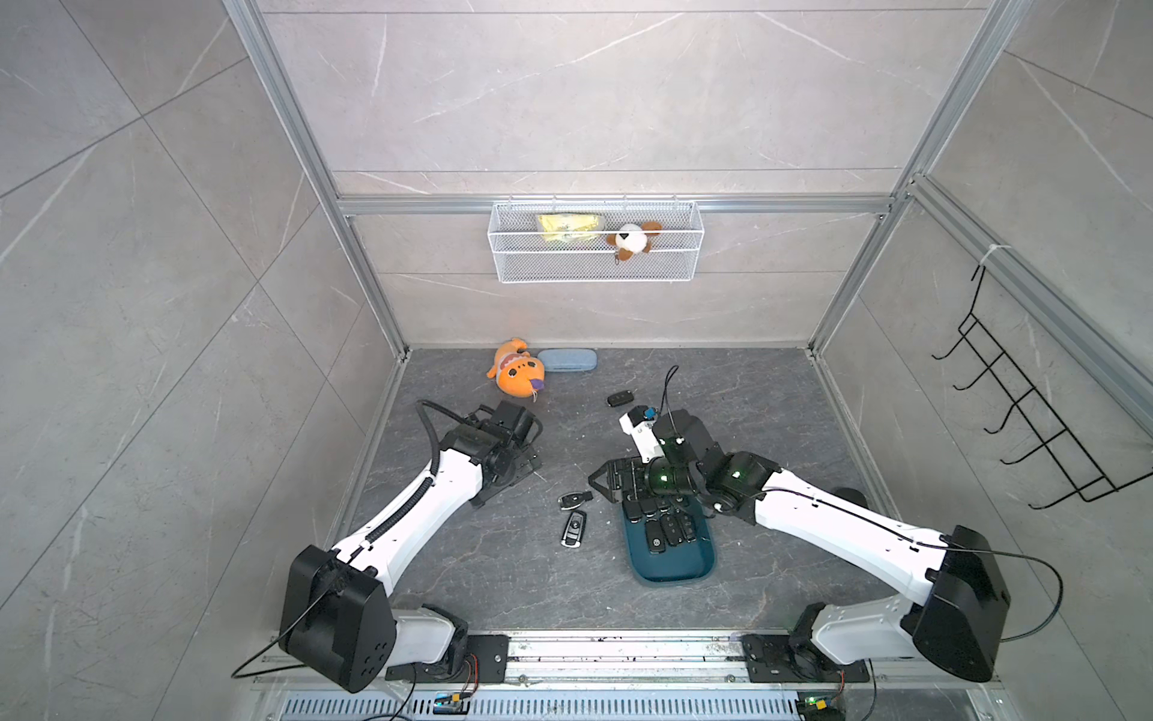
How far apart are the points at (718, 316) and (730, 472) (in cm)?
71.9
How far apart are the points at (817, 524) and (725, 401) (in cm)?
63.9
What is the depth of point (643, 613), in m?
0.801
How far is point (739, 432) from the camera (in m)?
1.054
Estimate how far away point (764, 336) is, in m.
1.259
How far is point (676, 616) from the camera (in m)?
0.796
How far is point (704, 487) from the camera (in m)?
0.582
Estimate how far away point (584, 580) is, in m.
0.837
